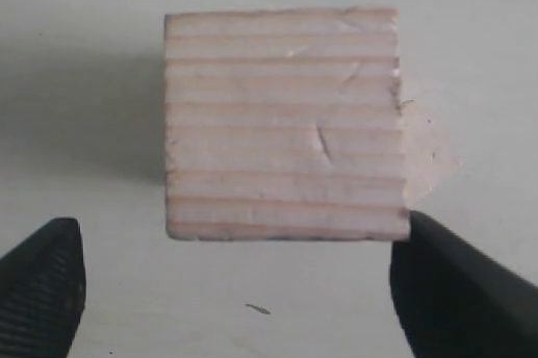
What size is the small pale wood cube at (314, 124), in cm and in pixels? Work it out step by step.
Actual size ≈ 4.5 cm
Endpoints: (166, 127), (399, 123)
Size in pixels = sqrt((399 - 166)^2 + (127 - 123)^2) = 233 px
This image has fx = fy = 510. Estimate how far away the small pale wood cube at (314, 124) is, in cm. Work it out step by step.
Distance = focal length * actual size / size in pixels = 510 * 4.5 / 233 = 9.8 cm
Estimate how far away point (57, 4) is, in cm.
31.1
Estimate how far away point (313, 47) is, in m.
0.101
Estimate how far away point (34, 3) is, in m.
0.312
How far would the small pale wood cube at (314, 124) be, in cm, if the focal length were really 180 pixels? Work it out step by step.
Distance = focal length * actual size / size in pixels = 180 * 4.5 / 233 = 3.5 cm
